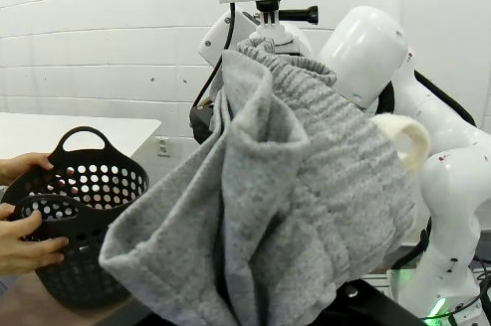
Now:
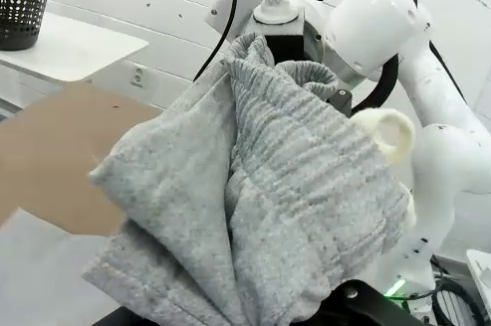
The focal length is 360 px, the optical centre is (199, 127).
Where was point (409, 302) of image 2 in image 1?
[456, 314]
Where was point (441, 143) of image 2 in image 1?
[445, 171]
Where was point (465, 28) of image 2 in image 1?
[459, 5]
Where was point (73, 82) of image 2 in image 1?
hidden
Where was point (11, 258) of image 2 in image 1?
out of view
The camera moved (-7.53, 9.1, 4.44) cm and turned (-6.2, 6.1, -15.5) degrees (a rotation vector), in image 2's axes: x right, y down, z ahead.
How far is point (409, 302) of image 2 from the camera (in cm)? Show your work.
Same point in image 1: (456, 314)
Lens distortion: too large to triangulate
Estimated depth ≈ 60.3 cm
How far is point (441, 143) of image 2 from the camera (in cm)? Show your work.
Same point in image 1: (445, 171)
Lens distortion: too large to triangulate
Estimated depth ≈ 50.2 cm
